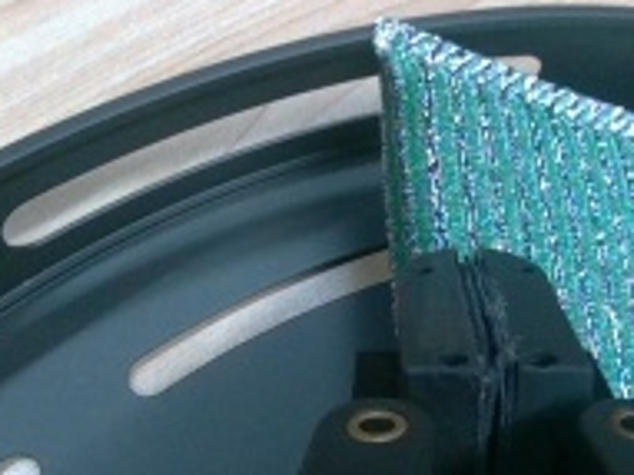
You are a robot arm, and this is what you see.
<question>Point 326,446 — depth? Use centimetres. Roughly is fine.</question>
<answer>7</answer>
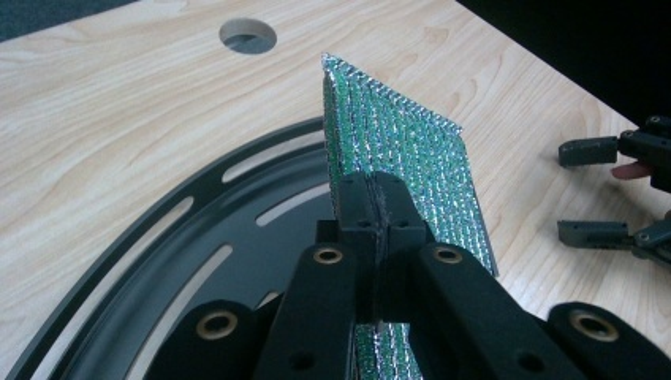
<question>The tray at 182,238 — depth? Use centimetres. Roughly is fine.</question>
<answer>20</answer>
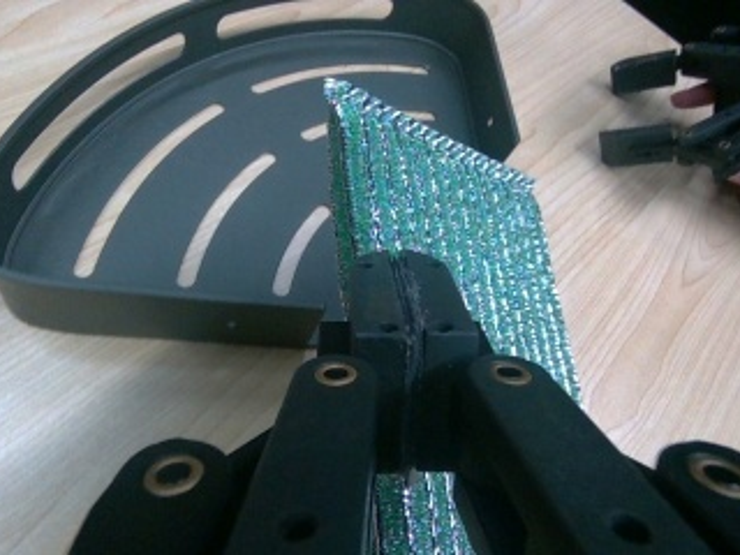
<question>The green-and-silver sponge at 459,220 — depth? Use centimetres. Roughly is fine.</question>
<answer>16</answer>
